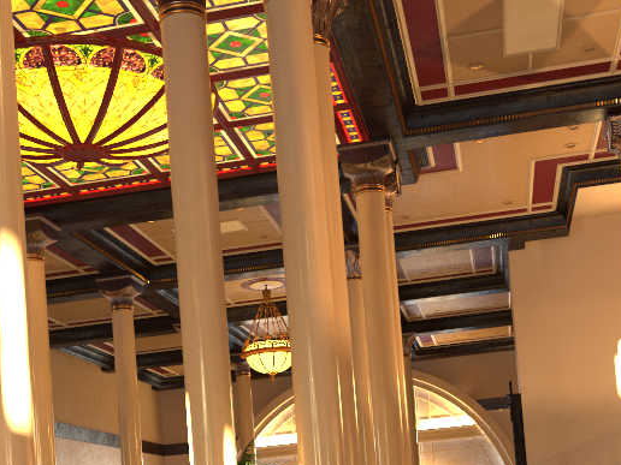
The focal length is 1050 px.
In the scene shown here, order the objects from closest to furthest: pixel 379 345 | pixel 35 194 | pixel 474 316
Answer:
pixel 379 345
pixel 35 194
pixel 474 316

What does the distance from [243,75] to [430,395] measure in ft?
62.2

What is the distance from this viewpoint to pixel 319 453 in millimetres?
7436

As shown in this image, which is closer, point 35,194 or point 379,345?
point 379,345

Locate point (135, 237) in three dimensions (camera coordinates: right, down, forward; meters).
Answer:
(-2.75, 0.10, 16.90)

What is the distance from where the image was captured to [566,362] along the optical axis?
58.3ft

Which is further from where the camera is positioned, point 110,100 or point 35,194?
point 35,194

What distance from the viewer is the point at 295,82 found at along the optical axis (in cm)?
822

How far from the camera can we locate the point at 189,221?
8.09m

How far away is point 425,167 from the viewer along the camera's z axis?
14878 mm

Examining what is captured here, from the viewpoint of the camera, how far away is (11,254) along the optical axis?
15.1 feet

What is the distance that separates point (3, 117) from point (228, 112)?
7.86 metres

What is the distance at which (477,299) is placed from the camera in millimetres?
23536

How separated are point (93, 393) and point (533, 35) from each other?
17.2 m

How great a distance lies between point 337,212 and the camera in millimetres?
8863

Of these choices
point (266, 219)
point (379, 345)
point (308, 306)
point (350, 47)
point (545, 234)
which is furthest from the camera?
point (545, 234)

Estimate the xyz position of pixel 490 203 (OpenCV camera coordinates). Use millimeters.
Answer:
(2796, -424, 16811)

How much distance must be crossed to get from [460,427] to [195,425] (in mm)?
21839

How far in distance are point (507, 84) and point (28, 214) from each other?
6.78m

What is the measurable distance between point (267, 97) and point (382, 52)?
186 cm

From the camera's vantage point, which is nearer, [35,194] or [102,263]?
[35,194]

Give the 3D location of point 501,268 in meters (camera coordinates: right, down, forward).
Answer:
(3.71, 0.70, 20.66)

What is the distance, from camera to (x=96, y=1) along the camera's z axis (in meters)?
10.0
